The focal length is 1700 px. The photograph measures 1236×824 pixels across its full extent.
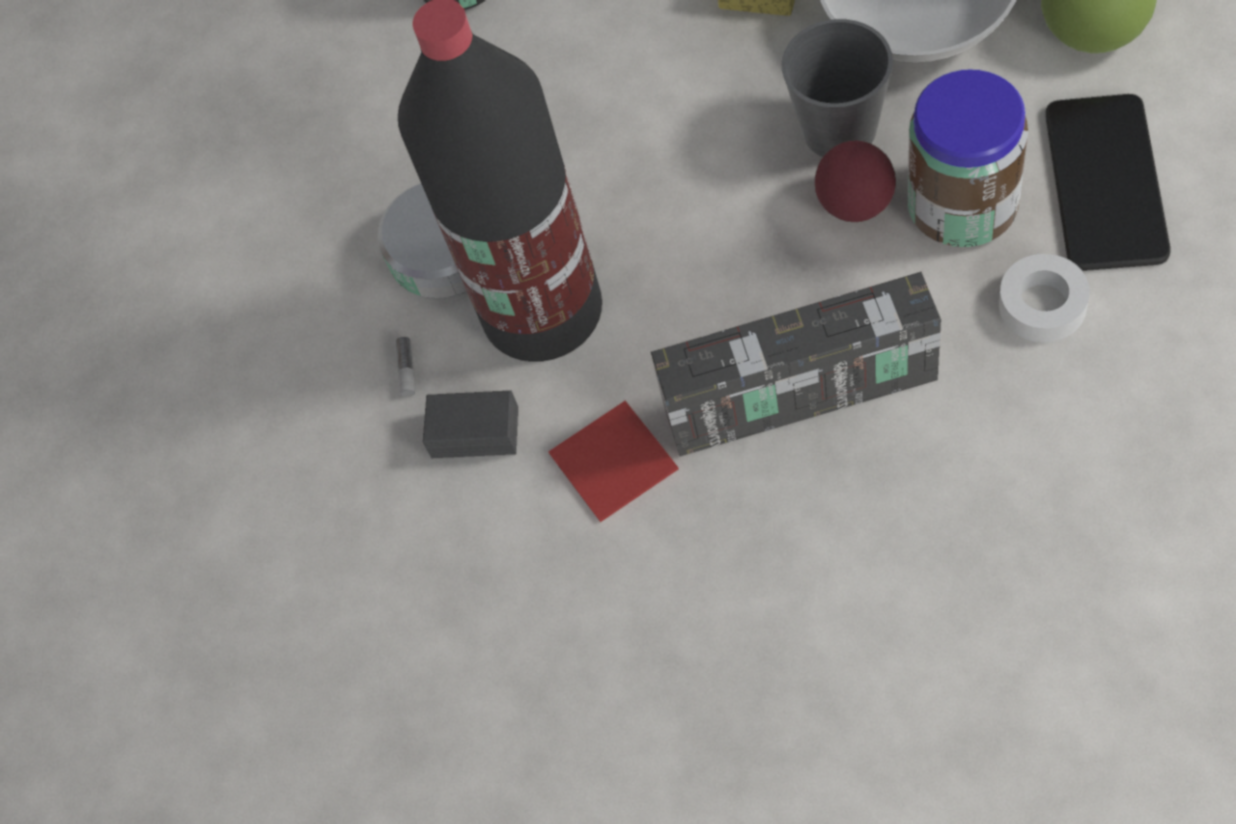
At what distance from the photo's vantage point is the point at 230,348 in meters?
1.224

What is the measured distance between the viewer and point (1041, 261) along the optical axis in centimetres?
114.1

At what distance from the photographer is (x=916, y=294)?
107.0cm

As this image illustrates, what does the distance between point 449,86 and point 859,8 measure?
444 mm

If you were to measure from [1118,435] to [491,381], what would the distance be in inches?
16.60

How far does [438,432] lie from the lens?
1137mm

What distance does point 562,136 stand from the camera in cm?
126.9

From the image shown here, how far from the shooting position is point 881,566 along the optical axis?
1079 mm

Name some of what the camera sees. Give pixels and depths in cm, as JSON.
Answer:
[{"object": "phone", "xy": [1107, 182], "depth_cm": 117.4}, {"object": "block", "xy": [470, 424], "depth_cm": 113.6}]

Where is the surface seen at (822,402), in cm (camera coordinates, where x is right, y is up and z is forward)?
(13.5, 0.6, 111.8)

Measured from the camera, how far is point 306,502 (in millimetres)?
1158

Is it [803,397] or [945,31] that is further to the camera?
[945,31]

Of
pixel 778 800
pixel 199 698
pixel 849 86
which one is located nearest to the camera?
pixel 778 800

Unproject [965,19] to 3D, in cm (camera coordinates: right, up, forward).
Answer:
(25.8, 29.2, 125.9)

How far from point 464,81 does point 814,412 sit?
0.336 m

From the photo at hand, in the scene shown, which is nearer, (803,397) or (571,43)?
(803,397)

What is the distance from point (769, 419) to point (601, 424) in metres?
0.115

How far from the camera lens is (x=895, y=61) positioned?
4.124 feet
